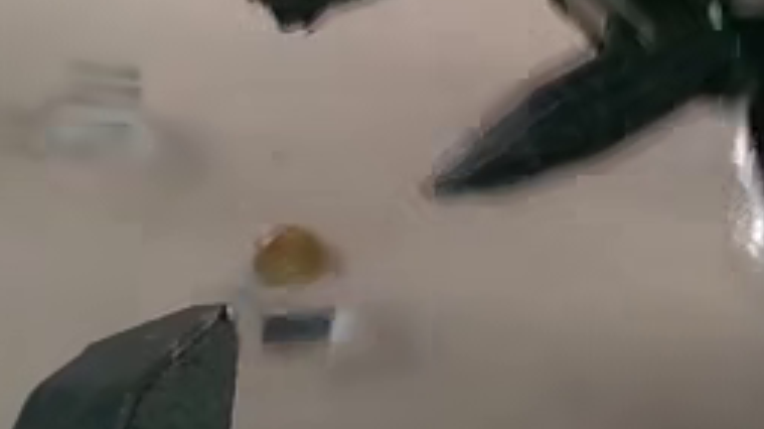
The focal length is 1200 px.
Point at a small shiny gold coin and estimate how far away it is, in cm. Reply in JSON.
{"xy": [288, 258], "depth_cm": 40.6}
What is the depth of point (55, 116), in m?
0.438
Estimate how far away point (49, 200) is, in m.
0.405
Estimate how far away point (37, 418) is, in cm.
7.5
